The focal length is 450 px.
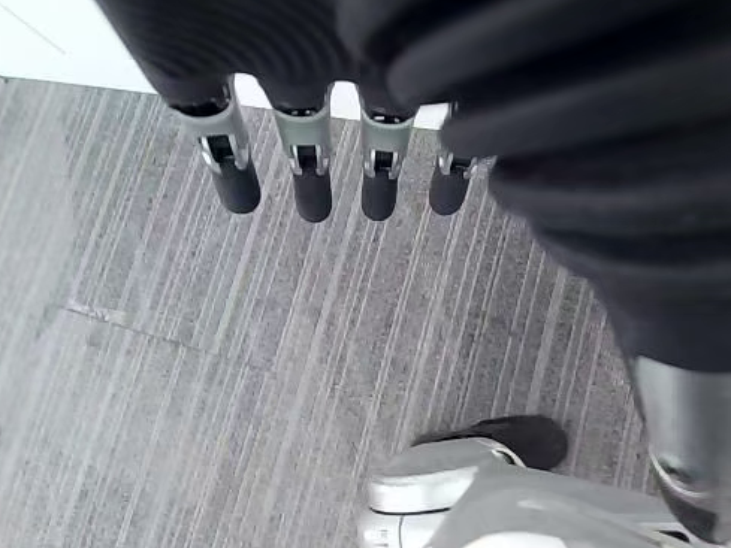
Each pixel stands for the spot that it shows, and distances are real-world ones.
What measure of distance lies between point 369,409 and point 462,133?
20.90 inches

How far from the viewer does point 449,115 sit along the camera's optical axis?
0.242 ft

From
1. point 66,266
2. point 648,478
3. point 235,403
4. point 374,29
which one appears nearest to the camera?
point 374,29

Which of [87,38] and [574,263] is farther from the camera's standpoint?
[87,38]

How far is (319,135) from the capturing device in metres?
0.140

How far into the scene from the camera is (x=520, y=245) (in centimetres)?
54.5

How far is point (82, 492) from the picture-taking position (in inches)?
26.53

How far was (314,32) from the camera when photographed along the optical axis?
74 mm

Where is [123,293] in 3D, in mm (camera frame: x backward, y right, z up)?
(-716, -349, -27)

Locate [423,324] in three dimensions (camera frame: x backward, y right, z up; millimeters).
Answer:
(-563, 75, -63)

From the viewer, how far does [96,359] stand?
70.7 cm

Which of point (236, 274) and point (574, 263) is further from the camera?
point (236, 274)

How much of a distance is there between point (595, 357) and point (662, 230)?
20.22 inches

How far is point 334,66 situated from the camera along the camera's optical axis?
8.2cm

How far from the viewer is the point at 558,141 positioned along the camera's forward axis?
5.9cm

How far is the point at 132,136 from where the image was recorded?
0.774m

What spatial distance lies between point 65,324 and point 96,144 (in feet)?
0.957

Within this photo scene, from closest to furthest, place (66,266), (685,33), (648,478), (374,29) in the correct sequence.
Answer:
(685,33) → (374,29) → (648,478) → (66,266)

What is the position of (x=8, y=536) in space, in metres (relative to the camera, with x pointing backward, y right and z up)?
(-0.699, -0.492, -0.365)

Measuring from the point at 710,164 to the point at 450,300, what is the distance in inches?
20.24

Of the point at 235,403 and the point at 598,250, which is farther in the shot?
the point at 235,403

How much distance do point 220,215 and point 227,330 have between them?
0.558 ft

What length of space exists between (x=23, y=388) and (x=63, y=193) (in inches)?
12.02
